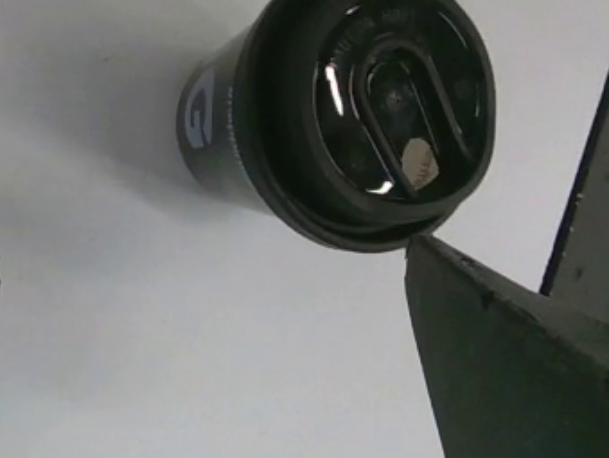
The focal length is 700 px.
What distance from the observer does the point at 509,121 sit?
377 mm

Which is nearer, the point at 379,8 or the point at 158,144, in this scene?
the point at 379,8

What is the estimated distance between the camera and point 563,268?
39.7 cm

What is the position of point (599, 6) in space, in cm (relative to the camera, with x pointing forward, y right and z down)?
(41.0, 16.4, -12.6)

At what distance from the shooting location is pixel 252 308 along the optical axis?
0.993ft

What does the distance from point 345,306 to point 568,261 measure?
0.466ft

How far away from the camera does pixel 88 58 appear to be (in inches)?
10.28

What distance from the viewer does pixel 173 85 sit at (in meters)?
0.280

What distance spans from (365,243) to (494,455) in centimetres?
10.5

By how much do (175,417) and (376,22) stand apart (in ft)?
0.578

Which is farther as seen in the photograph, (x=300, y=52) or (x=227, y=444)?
(x=227, y=444)

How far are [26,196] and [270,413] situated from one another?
0.458 ft

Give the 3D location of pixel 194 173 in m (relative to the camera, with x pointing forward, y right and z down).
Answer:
(0.280, -0.044, -0.023)

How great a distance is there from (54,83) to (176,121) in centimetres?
5.1

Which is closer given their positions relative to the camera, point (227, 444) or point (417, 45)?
point (417, 45)

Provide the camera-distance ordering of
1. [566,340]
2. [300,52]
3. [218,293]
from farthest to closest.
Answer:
[218,293], [300,52], [566,340]

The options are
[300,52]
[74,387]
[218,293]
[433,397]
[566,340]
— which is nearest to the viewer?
[566,340]

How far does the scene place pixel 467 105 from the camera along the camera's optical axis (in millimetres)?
219

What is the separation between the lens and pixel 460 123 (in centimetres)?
21.9

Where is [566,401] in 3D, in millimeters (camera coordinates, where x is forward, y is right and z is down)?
(91, 31, 21)

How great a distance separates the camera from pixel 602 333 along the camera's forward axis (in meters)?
0.102

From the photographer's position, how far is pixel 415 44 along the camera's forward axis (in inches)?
8.18

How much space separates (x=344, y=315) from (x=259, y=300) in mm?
44
